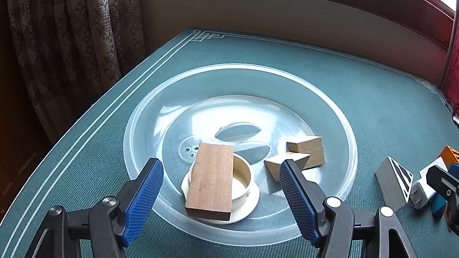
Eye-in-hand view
Leaving out the nearer of the brown wooden block at <209, 198> and the tan wooden block at <273, 162> to the camera, is the brown wooden block at <209, 198> the one left? -> no
In a re-render with exponential distance fog, which would show weaker contrast, the tan wooden block at <273, 162> or the brown wooden block at <209, 198>? -> the tan wooden block
